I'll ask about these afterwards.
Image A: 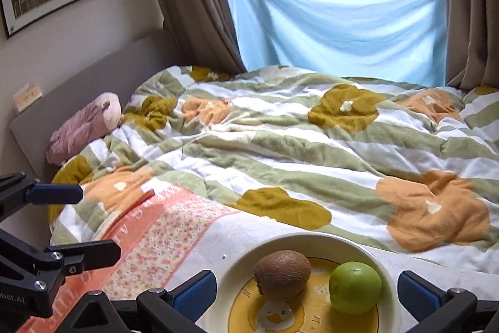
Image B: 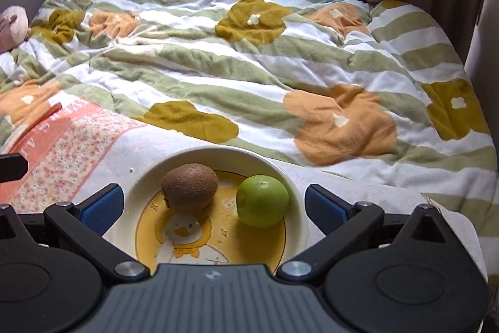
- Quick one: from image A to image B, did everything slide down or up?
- Up.
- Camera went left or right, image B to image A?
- Left.
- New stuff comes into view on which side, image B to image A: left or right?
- Left.
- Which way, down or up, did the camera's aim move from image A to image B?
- Down.
